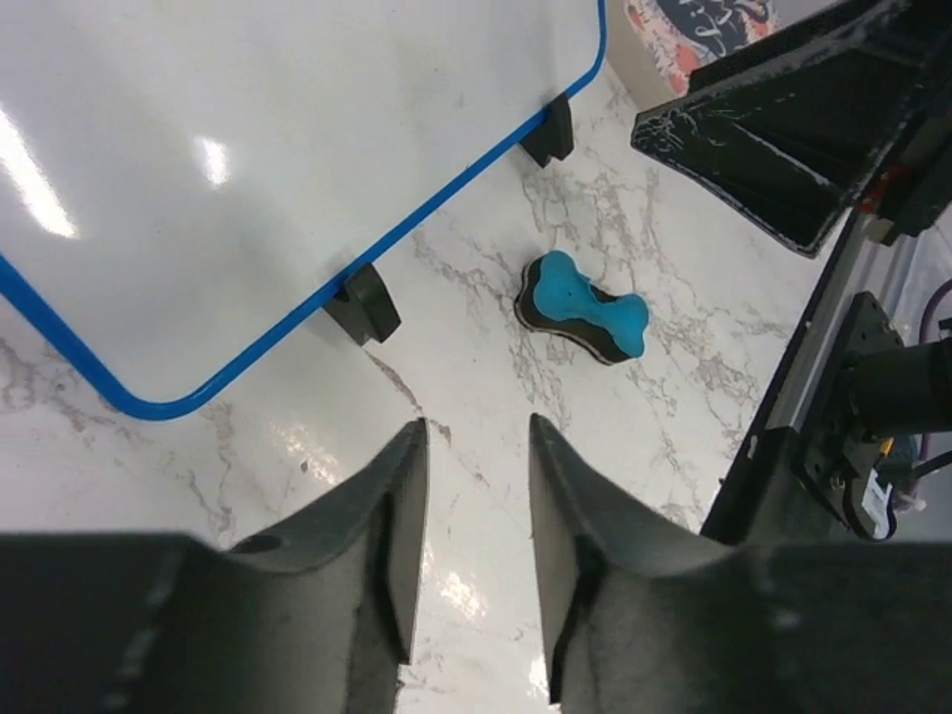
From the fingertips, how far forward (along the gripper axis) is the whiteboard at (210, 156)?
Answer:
8.8 centimetres.
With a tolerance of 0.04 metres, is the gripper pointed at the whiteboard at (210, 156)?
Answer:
No.
